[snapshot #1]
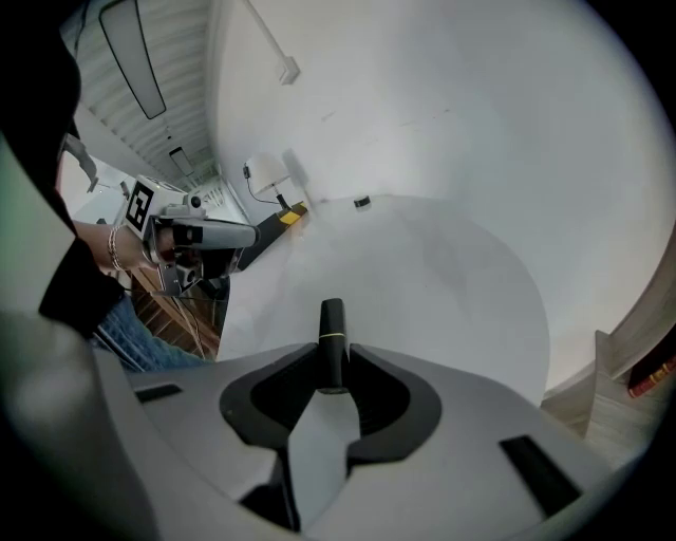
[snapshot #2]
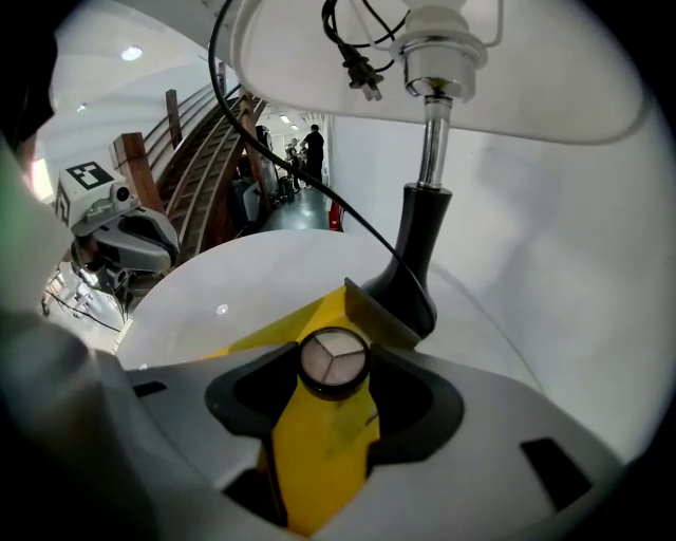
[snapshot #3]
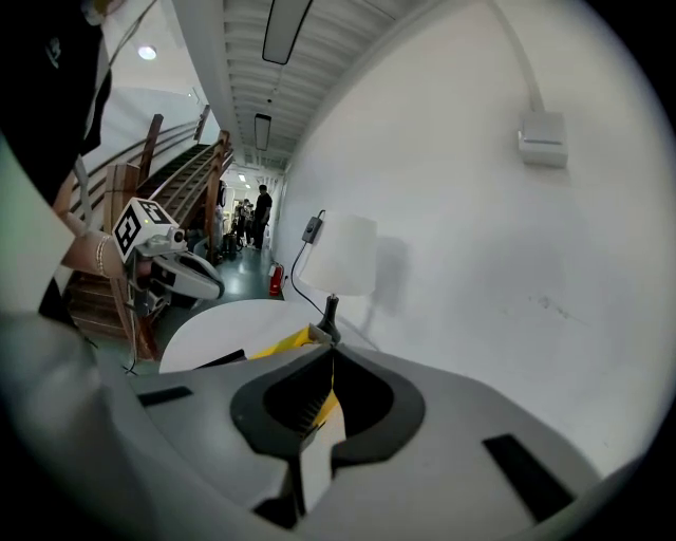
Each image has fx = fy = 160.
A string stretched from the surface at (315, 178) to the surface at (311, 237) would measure 108.4 cm.
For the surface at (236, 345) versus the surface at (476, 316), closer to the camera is the surface at (476, 316).
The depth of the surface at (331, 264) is 33.7 cm.
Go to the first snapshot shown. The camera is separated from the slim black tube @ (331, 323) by 12.1 cm.
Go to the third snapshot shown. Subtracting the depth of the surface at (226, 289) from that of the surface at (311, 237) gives -156.8 cm.
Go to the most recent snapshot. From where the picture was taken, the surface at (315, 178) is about 120.0 cm away.
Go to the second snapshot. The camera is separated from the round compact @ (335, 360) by 8.6 cm.
